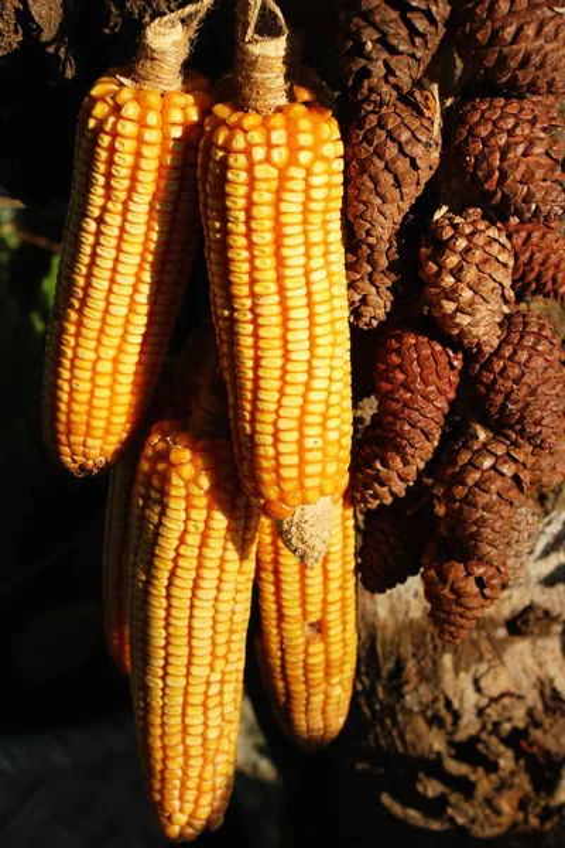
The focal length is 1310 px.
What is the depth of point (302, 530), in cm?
53.1
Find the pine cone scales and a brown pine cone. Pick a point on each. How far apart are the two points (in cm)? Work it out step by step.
Pine cone scales: pixel (404, 413), depth: about 54.7 cm
Brown pine cone: pixel (386, 194), depth: about 51.4 cm
Gap in the image plane: about 8.6 cm
Depth gap = 54.7 - 51.4 = 3.3 cm
Total distance = sqrt(gap in the image plane^2 + depth gap^2) = sqrt(8.6^2 + 3.3^2) = 9.2 cm
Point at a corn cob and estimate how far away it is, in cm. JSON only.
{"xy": [120, 260], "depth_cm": 54.1}
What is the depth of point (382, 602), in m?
0.76
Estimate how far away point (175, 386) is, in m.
0.61
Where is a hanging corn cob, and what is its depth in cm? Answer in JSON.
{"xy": [188, 619], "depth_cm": 59.4}
